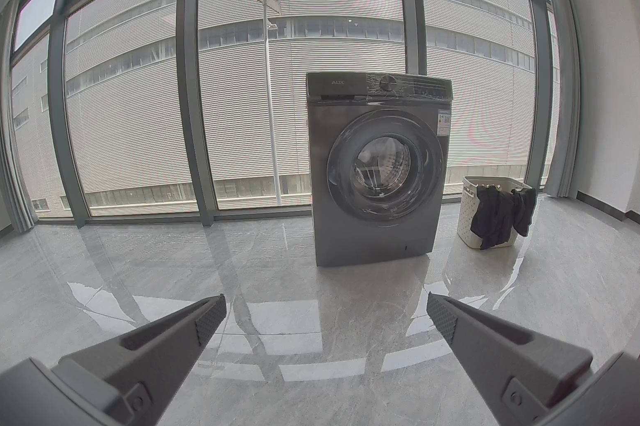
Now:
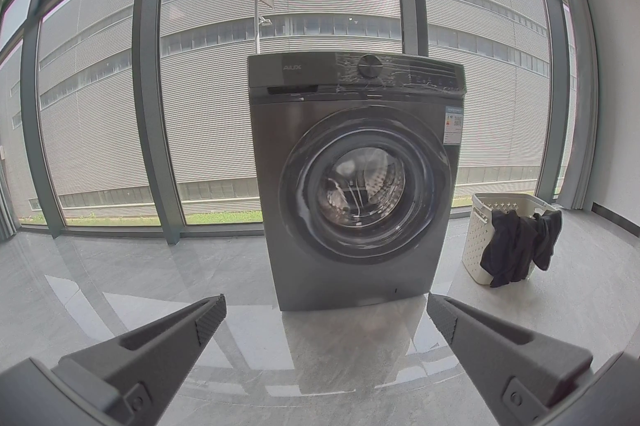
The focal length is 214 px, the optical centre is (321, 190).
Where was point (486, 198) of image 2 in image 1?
[475, 180]
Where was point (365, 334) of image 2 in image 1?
[384, 281]
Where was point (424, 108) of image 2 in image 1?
[424, 110]
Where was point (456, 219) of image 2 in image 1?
[452, 203]
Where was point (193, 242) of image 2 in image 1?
[226, 225]
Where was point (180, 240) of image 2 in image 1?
[214, 223]
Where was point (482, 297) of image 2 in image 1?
[474, 256]
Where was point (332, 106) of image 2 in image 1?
[363, 109]
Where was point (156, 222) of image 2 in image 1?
[191, 206]
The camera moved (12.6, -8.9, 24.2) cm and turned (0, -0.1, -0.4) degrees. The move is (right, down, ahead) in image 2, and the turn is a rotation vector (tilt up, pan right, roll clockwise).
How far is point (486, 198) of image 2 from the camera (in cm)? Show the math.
Same point in image 1: (475, 180)
Lens distortion: too large to triangulate
Depth by eye ≈ 85.4 cm
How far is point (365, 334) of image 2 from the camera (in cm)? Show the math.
Same point in image 1: (384, 281)
Lens distortion: too large to triangulate
Depth by eye ≈ 63.0 cm
